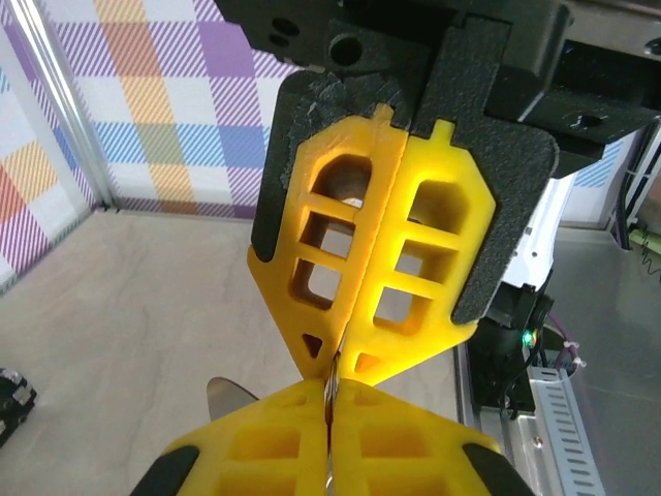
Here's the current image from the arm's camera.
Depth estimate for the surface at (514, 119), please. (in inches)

That's 2.8 in.

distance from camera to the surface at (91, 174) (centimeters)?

About 85.6 cm from the camera.

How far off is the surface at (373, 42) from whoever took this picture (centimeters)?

The camera is 7.4 cm from the surface at (373, 42).

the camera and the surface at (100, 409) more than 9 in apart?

Yep.

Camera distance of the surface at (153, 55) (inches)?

Its depth is about 27.9 in.

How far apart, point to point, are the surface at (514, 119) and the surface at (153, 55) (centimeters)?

Approximately 78.7 cm.

